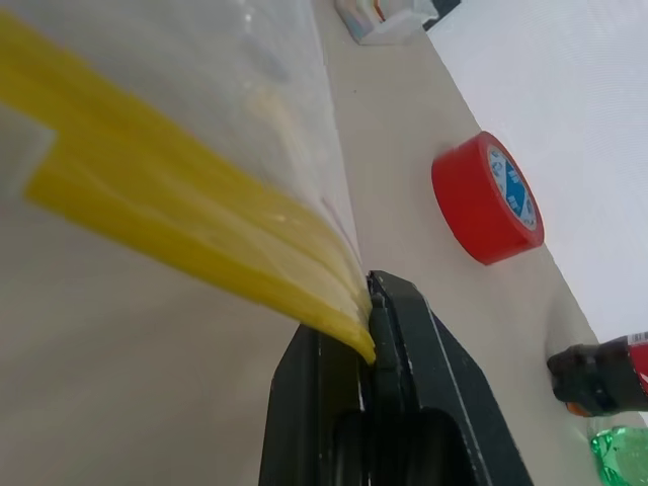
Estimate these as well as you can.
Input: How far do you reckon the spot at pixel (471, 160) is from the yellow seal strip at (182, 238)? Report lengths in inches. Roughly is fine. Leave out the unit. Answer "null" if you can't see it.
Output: 13
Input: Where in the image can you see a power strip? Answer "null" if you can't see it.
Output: null
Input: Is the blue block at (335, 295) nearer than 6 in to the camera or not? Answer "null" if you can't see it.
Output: null
